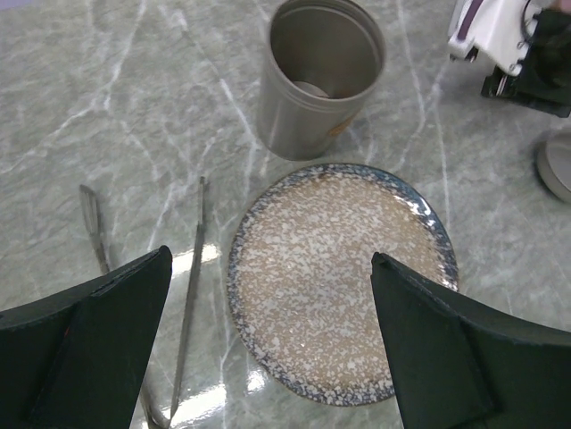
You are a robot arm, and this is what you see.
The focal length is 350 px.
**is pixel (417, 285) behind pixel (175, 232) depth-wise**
no

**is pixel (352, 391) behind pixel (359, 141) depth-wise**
no

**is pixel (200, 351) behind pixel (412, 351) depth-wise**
yes

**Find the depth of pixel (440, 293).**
Estimated at 0.098 m.

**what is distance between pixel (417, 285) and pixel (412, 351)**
They're about 0.019 m apart.

